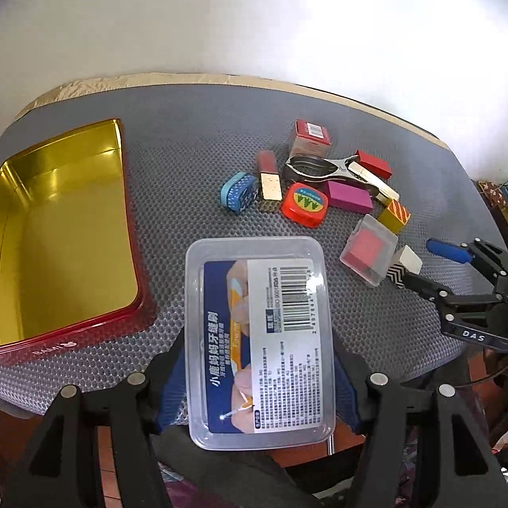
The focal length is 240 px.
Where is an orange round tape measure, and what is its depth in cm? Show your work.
Location: (304, 205)
Opposite edges: (285, 196), (325, 214)
Apparent span = √((325 - 285)² + (214 - 196)²) = 44 px
Real span ≈ 4.9 cm
Depth = focal length × real span / apparent span = 240 × 4.9 / 44 = 26.7 cm
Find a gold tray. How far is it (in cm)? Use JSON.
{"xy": [53, 272], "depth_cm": 18.3}
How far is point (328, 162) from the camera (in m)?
0.305
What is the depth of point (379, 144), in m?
0.427
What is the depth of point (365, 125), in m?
0.455
